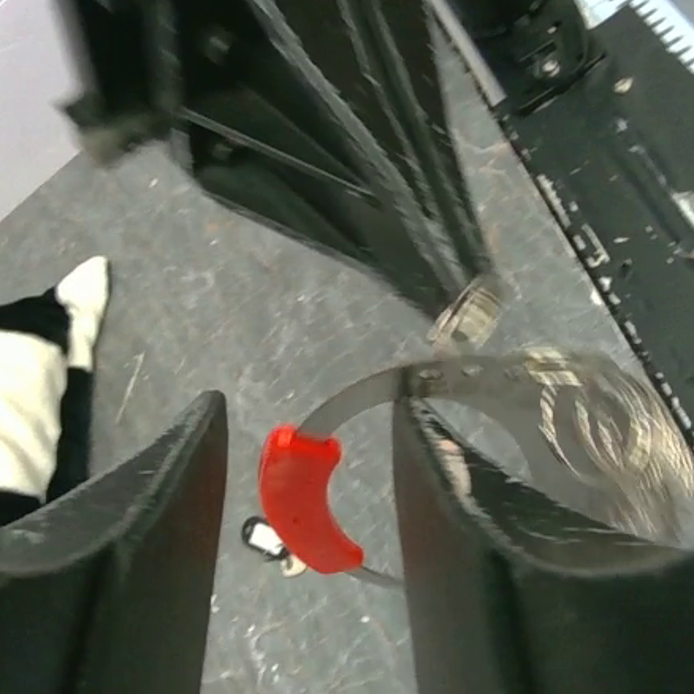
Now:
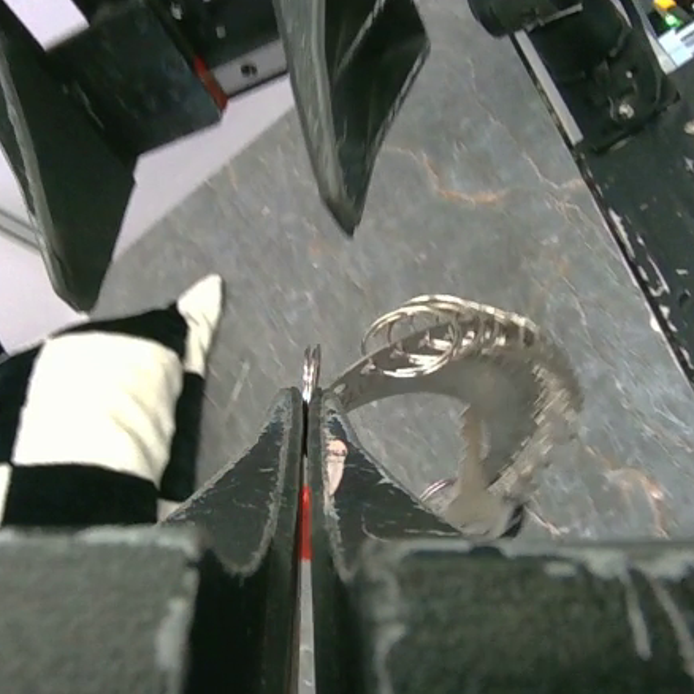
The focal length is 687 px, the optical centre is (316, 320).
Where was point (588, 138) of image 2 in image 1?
[511, 98]
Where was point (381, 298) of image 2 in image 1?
[292, 278]
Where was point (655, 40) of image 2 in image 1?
out of view
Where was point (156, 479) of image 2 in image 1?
[41, 494]
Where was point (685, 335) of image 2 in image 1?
[629, 307]
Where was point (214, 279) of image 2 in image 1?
[98, 261]
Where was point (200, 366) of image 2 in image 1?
[86, 360]
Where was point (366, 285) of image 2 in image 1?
[274, 264]
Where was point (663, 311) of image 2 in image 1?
[603, 283]
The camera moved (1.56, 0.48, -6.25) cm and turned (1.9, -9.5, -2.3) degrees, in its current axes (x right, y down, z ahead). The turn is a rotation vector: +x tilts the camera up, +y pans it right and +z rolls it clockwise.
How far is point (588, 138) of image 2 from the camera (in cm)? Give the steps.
Same point in image 1: (511, 98)
Lens distortion: small
Corrected for the turn = (511, 98) rotated by (-1.9, 9.5, 2.3) degrees = (648, 120)
Disparity in x = 648 - 588 = 60 px
Pixels from centre = 648 - 316 = 332 px
Depth = (focal length * move right - pixels from centre * move ahead) / disparity = (687 * 1.56 - 332 * (-6.25)) / 60 = (1071.72 - (-2075)) / 60 = 3146.72 / 60 = 52.4 cm
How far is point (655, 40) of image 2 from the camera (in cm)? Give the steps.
Same point in image 1: out of view, so can't triangulate
Estimated depth: about 53.4 cm
